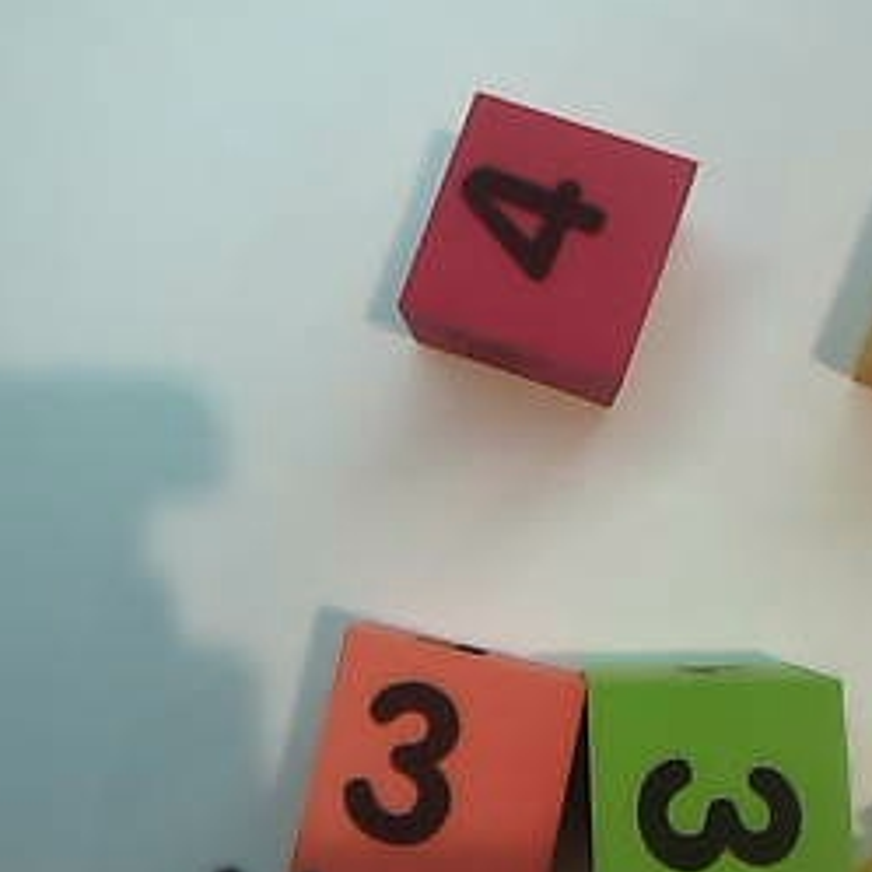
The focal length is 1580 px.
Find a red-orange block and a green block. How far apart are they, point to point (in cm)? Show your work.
Red-orange block: at (446, 744), depth ≈ 32.0 cm
Green block: at (719, 761), depth ≈ 31.6 cm
Gap across the image ≈ 5.4 cm
Depth gap = 32.0 - 31.6 = 0.4 cm
Distance = √(gap across the image² + depth gap²) = √(5.4² + 0.4²) = 5.4 cm
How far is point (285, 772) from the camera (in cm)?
37.0
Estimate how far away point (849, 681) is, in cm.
36.5
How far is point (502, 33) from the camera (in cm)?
39.8
